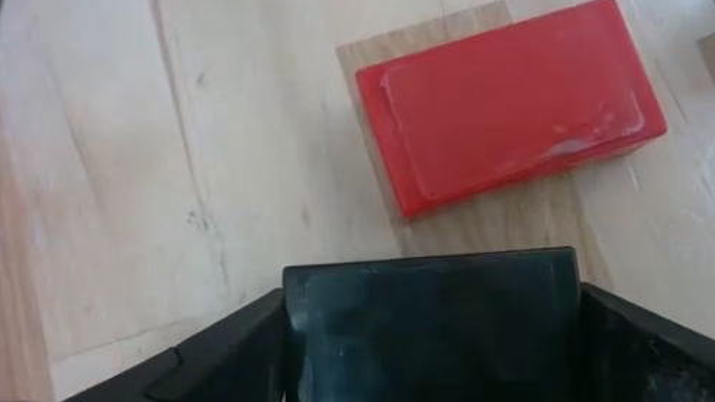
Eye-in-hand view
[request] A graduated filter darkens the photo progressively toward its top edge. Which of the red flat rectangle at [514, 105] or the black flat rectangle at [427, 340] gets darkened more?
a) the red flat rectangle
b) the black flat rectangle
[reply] a
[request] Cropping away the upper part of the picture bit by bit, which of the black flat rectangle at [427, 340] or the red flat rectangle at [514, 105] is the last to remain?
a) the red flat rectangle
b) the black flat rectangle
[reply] b
